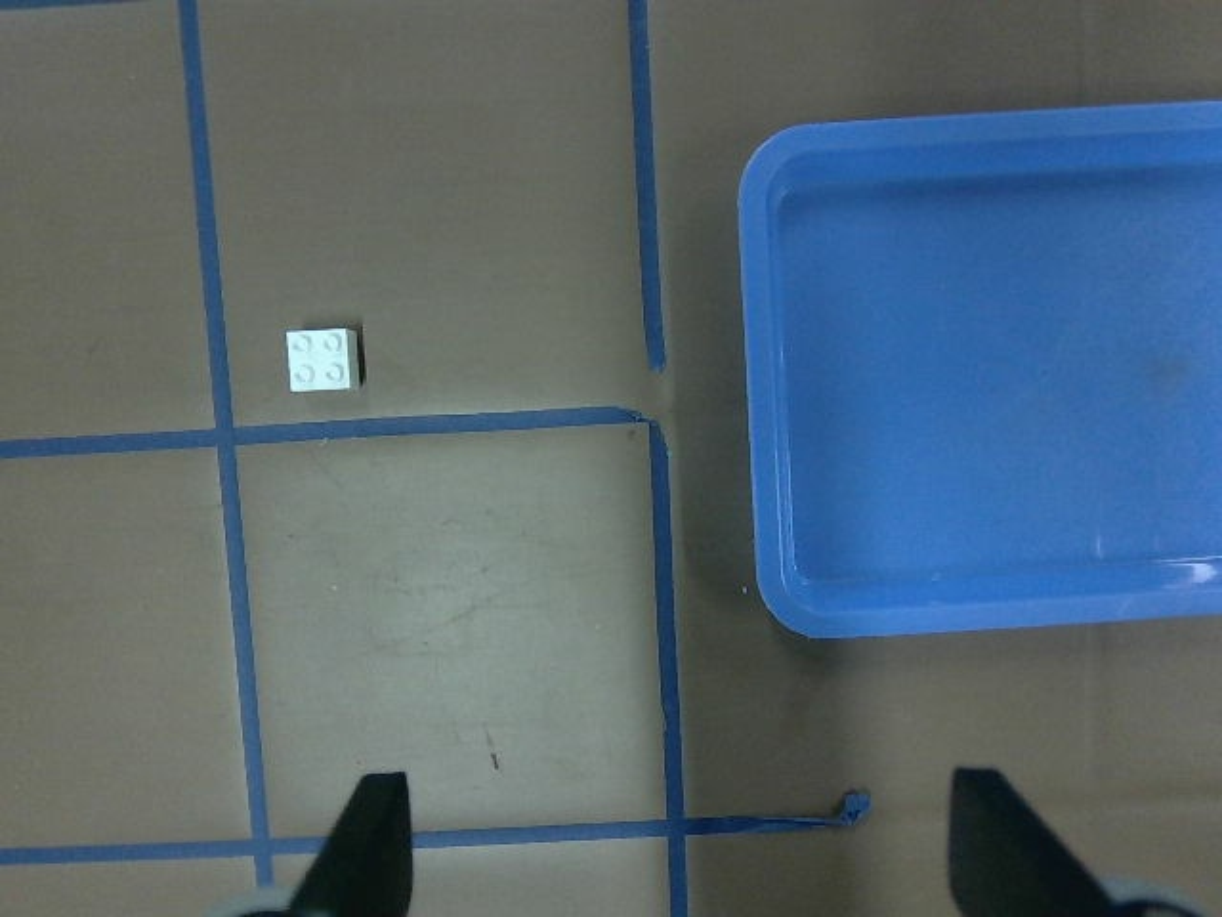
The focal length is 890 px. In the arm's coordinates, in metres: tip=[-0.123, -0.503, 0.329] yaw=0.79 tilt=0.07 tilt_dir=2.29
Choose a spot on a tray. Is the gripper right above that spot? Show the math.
Tray: at (982, 295)
Where the gripper would land: (640, 537)
Offset right in the image ~ 0.189 m
Offset up in the image ~ 0.130 m
Image right, in the arm's axes = (cos(yaw), sin(yaw)) = (cos(0.79), sin(0.79)) = (0.704, 0.710)
Image up, in the arm's axes = (-sin(yaw), cos(yaw)) = (-0.710, 0.704)
Move = offset right * image right + offset up * image up = 0.189 * (0.704, 0.710) + 0.130 * (-0.710, 0.704) = (0.041, 0.226) m
Target = tip + move = (-0.123, -0.503) + (0.041, 0.226) = (-0.082, -0.277) m
Distance to move = sqrt(0.041**2 + 0.226**2) = 0.230 m
Lined up (within 0.02 m)? 0.230 >= 0.02, so no
